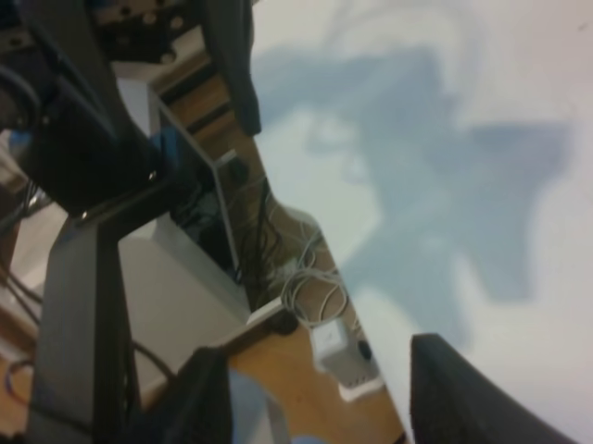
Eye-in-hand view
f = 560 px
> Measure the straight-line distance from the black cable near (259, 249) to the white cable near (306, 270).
0.152 meters
